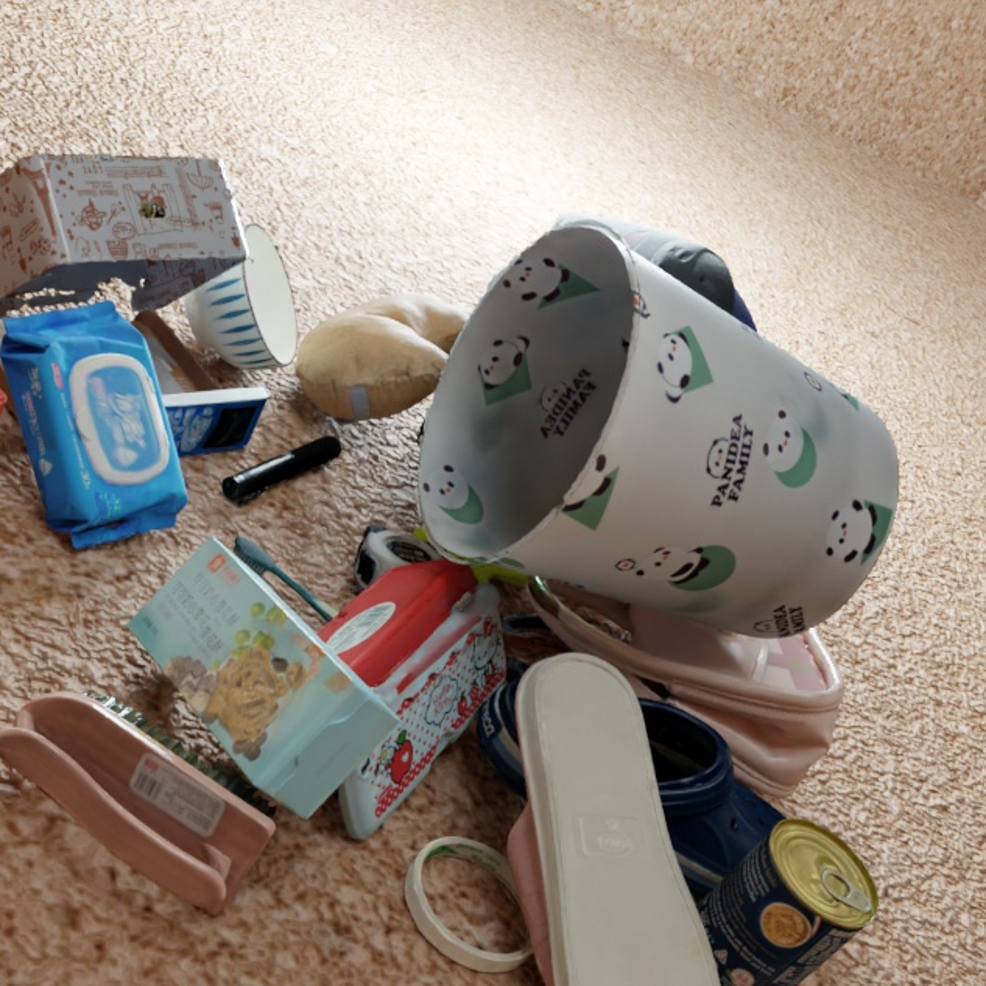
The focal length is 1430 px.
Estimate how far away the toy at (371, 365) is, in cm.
120.5
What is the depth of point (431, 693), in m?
0.845
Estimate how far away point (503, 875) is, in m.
0.819
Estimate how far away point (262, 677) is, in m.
0.768
